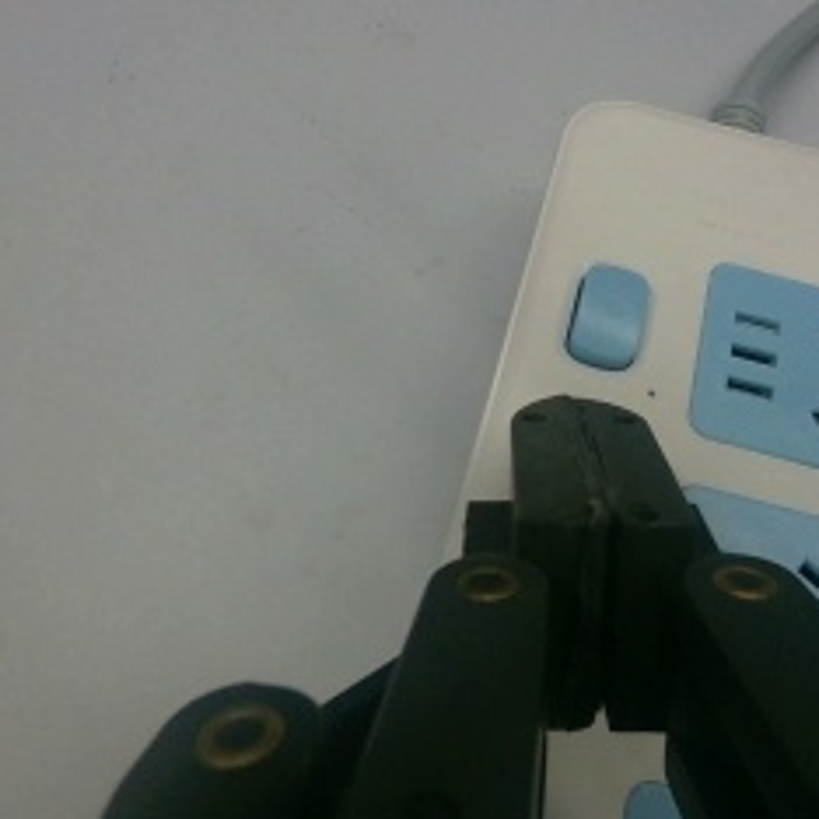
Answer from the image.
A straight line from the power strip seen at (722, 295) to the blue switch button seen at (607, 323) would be 22 mm long.
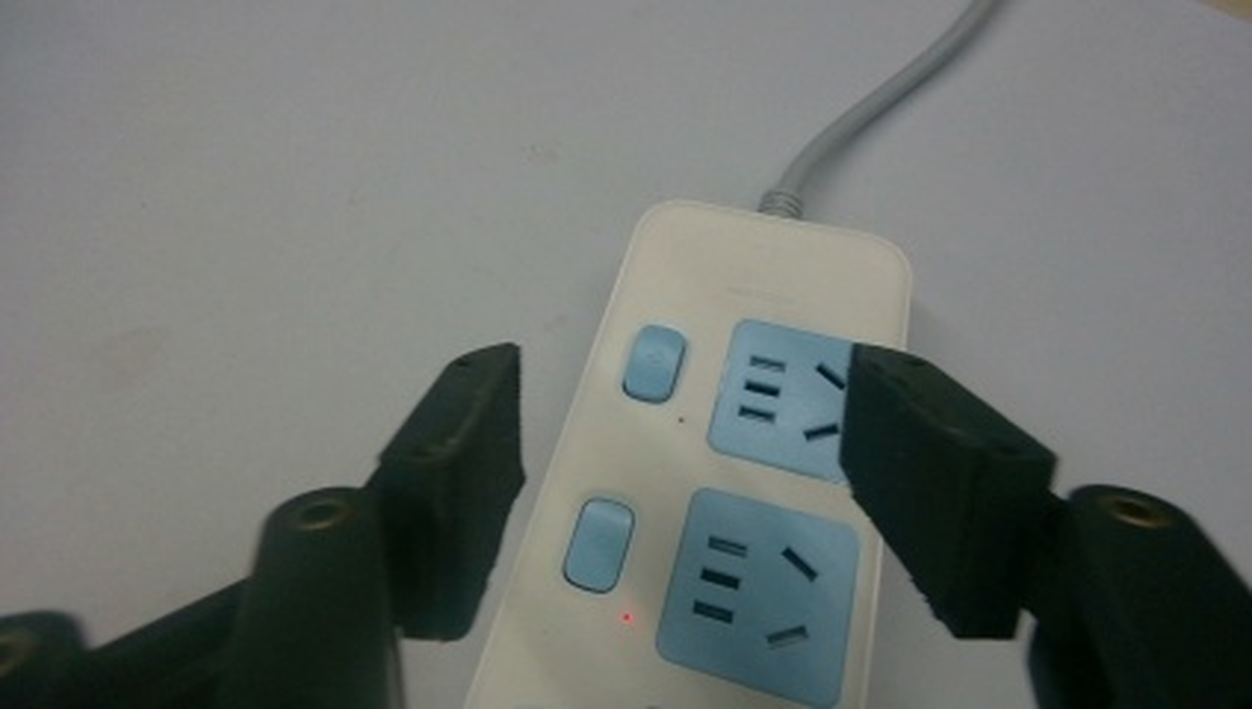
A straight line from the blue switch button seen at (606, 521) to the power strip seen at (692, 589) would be 22 mm long.
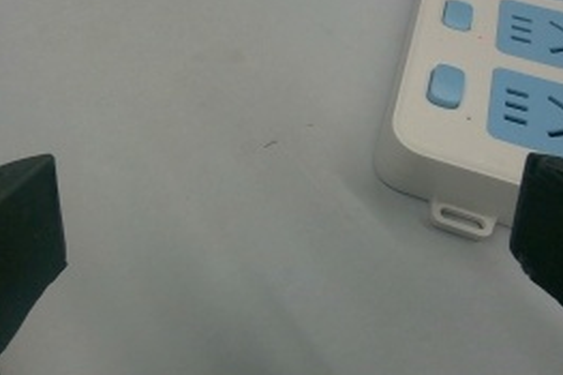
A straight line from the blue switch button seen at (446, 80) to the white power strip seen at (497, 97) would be 19 mm long.
